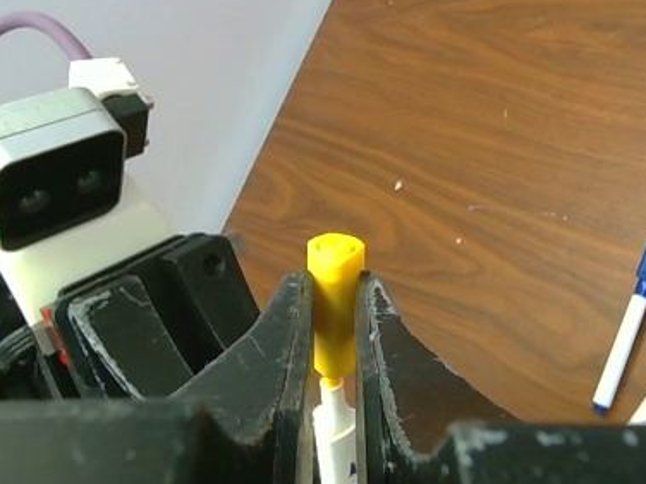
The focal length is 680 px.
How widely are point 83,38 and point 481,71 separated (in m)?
0.38

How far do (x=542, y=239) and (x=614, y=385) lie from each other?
110 millimetres

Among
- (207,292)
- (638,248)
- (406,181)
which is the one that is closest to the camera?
(207,292)

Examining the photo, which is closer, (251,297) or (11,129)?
(11,129)

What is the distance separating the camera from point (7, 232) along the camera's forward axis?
0.20 m

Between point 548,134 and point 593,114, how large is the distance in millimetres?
34

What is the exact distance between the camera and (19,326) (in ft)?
0.88

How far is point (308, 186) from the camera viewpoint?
0.66m

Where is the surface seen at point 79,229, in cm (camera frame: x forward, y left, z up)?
(22.6, 8.1, 0.4)

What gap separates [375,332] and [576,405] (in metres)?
0.34

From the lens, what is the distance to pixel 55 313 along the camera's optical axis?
207mm

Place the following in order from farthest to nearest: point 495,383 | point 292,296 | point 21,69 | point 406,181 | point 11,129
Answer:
point 21,69 > point 406,181 > point 495,383 > point 11,129 > point 292,296

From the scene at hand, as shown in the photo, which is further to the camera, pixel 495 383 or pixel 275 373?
pixel 495 383

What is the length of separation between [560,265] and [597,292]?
0.104ft

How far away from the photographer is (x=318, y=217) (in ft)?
2.08

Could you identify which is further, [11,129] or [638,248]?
[638,248]

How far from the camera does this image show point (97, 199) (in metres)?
0.22

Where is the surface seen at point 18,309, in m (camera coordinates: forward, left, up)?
(0.270, 0.120, -0.027)

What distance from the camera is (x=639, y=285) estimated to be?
38.4 cm

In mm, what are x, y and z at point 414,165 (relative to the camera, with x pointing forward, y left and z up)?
(561, -77, 64)

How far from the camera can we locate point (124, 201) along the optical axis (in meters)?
0.24

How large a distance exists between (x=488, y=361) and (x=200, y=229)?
0.41m

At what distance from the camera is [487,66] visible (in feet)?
1.75
